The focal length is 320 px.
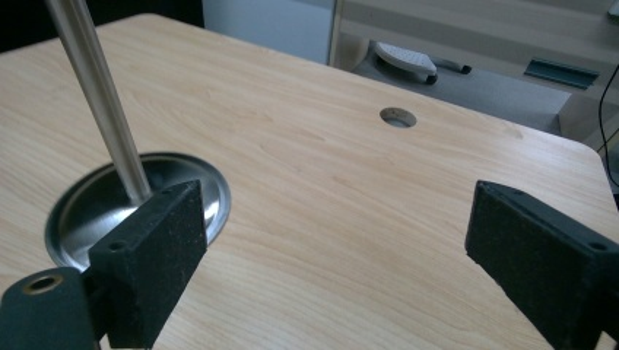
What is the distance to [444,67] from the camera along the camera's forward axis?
2.08m

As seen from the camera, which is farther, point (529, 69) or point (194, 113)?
point (529, 69)

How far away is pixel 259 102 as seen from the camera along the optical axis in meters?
0.42

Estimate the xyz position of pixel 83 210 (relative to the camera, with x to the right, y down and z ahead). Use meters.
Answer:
(-0.193, 0.031, 0.270)

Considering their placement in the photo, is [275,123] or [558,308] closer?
[558,308]

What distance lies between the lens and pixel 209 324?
21.5cm

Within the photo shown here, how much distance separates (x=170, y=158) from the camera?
0.32m

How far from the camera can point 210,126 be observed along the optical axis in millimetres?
377

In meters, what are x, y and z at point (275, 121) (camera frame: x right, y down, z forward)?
(-0.042, -0.066, 0.397)

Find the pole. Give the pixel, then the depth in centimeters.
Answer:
(98, 88), 19.9 centimeters

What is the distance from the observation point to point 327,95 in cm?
45.7

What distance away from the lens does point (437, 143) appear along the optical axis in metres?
0.39

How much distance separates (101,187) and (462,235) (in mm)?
334

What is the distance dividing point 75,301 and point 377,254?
0.24 meters

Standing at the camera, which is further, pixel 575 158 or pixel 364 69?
pixel 364 69

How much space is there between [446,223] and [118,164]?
0.933 feet

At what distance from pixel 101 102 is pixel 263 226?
0.498 feet

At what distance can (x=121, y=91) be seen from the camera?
1.364ft
